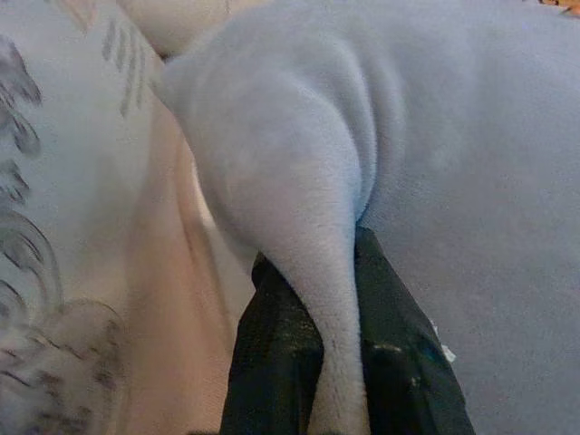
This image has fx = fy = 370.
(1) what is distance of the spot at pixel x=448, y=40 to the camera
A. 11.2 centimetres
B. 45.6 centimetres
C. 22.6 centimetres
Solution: A
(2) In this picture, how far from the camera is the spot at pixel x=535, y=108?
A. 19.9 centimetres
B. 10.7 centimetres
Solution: B
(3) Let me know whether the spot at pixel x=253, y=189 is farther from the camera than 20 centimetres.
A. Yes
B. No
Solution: B
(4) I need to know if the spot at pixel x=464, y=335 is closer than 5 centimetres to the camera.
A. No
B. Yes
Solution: A
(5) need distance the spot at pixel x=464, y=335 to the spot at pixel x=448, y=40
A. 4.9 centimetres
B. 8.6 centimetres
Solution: B
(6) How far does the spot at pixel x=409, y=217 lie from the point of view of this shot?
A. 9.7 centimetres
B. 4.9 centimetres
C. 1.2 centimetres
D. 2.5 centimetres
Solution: A
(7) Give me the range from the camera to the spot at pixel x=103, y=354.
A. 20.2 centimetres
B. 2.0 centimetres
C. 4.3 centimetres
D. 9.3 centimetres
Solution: A
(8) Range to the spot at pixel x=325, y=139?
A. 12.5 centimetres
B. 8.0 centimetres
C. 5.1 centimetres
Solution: B
